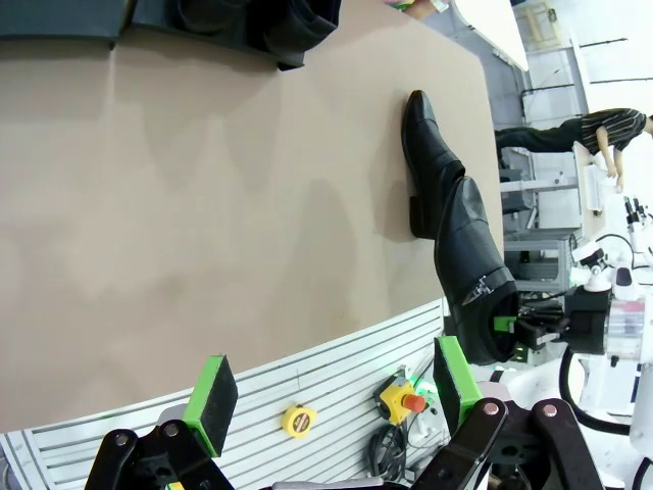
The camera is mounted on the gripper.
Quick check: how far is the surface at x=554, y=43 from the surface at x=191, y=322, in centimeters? Somewhere around 409 cm.
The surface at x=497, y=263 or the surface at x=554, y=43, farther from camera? The farther one is the surface at x=554, y=43.
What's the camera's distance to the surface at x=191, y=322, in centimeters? Roughly 39 cm from the viewpoint.
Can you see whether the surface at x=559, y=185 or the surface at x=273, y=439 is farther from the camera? Looks like the surface at x=559, y=185.
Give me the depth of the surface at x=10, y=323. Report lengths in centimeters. Around 26 cm.
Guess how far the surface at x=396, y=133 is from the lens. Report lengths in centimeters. It's about 62 cm away.
